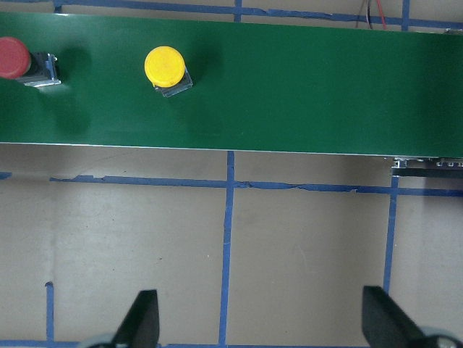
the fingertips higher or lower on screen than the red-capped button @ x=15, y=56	lower
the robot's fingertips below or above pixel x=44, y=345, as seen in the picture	above
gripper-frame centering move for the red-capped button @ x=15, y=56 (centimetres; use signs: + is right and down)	[-22.2, -15.7]
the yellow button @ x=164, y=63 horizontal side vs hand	left
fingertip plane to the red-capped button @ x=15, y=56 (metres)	0.177
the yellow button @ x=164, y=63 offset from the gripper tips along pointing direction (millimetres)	190
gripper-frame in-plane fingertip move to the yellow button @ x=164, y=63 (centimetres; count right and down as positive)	[-8.1, -15.2]
